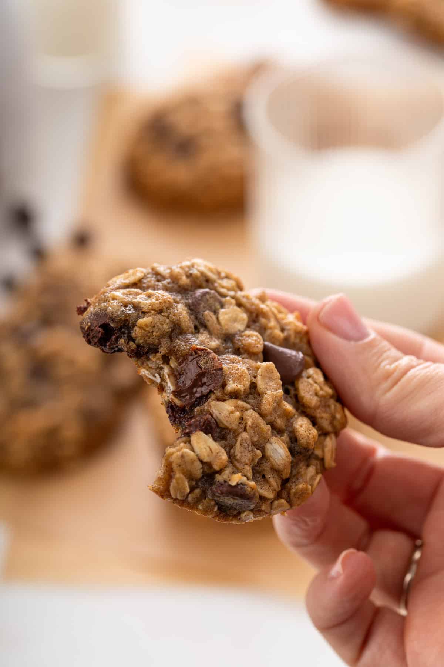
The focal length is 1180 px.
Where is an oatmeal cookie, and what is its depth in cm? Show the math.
Location: (222, 387)
Opposite edges: (138, 269), (302, 501)
Apparent span = √((302 − 138)² + (501 − 269)²) = 284 px
Physical span ≈ 6.3 cm
Depth = focal length × physical span ÷ apparent span = 1180 × 6.3 ÷ 284 = 26.2 cm
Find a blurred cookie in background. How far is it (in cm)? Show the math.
Location: (195, 146)
Opposite edges: (162, 203), (244, 66)
Apparent span = √((244 − 162)² + (203 − 66)²) = 160 px
Physical span ≈ 6.8 cm
Depth = focal length × physical span ÷ apparent span = 1180 × 6.8 ÷ 160 = 50.1 cm
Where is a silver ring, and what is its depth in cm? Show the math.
Location: (410, 576)
Opposite edges: (400, 613), (420, 540)
Apparent span = √((420 − 400)² + (613 − 540)²) = 76 px
Physical span ≈ 2.1 cm
Depth = focal length × physical span ÷ apparent span = 1180 × 2.1 ÷ 76 = 32.6 cm
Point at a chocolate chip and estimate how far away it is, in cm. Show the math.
Location: (198, 375)
Opposite edges: (181, 402), (212, 351)
Apparent span = √((212 − 181)² + (402 − 351)²) = 60 px
Physical span ≈ 1.3 cm
Depth = focal length × physical span ÷ apparent span = 1180 × 1.3 ÷ 60 = 25.6 cm
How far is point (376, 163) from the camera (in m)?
0.427
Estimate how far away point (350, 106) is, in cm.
44.2
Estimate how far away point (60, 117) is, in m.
0.566
